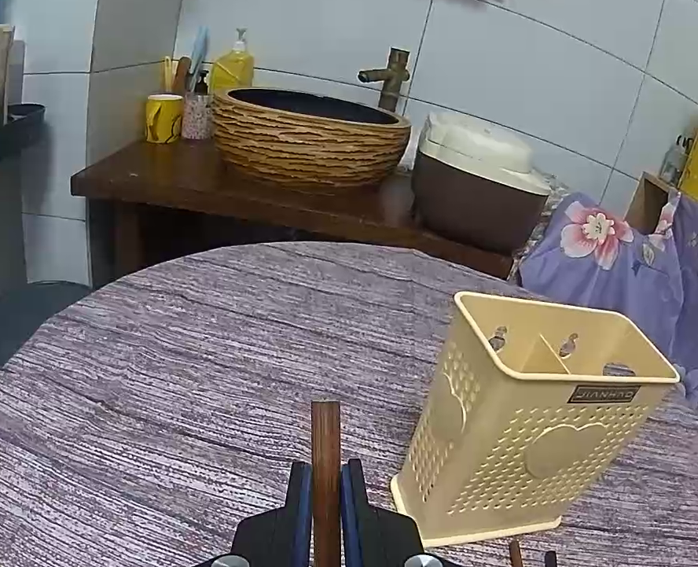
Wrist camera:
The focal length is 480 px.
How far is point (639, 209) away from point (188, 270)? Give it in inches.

~47.7 inches

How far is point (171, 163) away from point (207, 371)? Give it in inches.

~24.6 inches

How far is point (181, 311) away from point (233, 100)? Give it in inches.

~18.8 inches

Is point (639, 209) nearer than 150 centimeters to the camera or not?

yes

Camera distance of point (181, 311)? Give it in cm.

~45.0 centimeters

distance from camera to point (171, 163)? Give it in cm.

~87.8 centimeters

